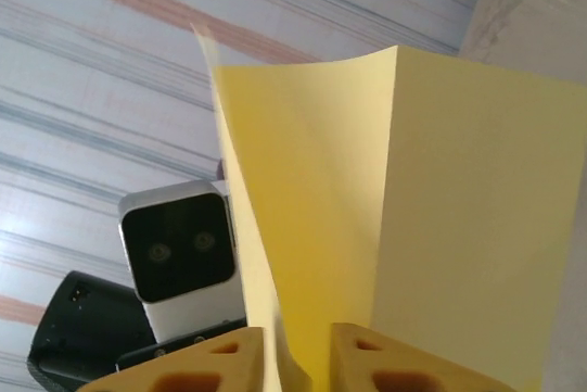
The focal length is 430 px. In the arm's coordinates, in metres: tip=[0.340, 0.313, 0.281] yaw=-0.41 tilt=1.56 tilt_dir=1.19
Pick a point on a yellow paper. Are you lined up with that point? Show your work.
Yellow paper: pixel (403, 178)
Going straight down, the gripper lands: right of the image
Gap right in the image: about 0.032 m (measured in the arm's xy plane; from this camera angle, the point appears left of the landing spot)
Gap up in the image: about 0.034 m
Image right, in the arm's axes = (cos(yaw), sin(yaw)) = (cos(-0.41), sin(-0.41)) = (0.917, -0.399)
Image up, in the arm's axes = (-sin(yaw), cos(yaw)) = (0.399, 0.917)
Move = gap right * image right + gap up * image up = 0.032 * (0.917, -0.399) + 0.034 * (0.399, 0.917) = (0.043, 0.018) m
Goal = tip + move = (0.340, 0.313) + (0.043, 0.018) = (0.383, 0.331) m
Distance to move = sqrt(0.043^2 + 0.018^2) = 0.047 m
Lined up (within 0.02 m)? 0.047 >= 0.02, so no
